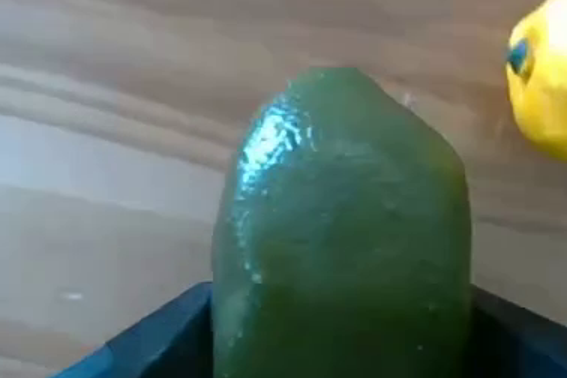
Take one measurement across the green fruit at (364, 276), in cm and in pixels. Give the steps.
Physical size ≈ 3.9 cm
Edge pixels: (215, 276), (468, 276)
Apparent size = 468 - 215 = 253 px
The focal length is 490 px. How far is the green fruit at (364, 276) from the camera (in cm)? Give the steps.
Depth = focal length * physical size / apparent size = 490 * 3.9 / 253 = 7.6 cm
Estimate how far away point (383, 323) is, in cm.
7.1
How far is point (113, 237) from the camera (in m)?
0.122
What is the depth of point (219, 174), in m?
0.119
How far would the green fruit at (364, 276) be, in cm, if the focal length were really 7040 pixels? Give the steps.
Depth = focal length * physical size / apparent size = 7040 * 3.9 / 253 = 108.5 cm
